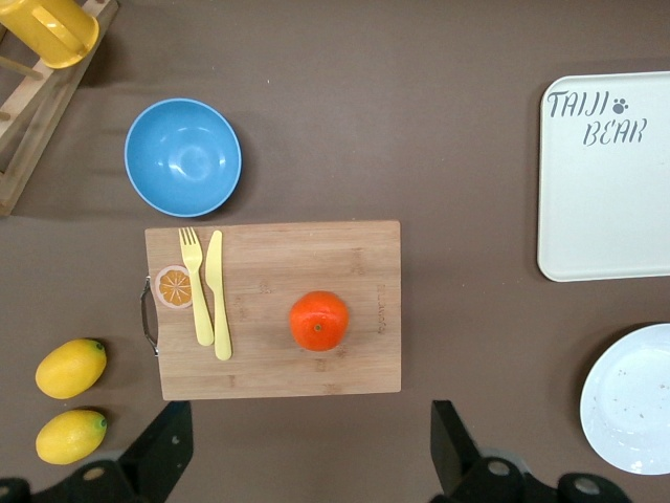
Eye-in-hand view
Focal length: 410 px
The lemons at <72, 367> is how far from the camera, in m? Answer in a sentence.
The lemons at <72, 367> has a depth from the camera of 0.504 m.
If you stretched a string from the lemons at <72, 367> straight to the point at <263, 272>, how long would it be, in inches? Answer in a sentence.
The vector from the lemons at <72, 367> to the point at <263, 272> has a length of 10.4 in.
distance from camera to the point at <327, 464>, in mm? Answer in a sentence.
The camera sees the point at <327, 464> at a depth of 590 mm.
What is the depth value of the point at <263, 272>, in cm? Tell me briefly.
The point at <263, 272> is at a depth of 53.5 cm.
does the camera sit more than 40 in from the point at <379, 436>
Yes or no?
No.
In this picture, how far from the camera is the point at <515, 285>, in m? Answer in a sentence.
The point at <515, 285> has a depth from the camera of 0.558 m.
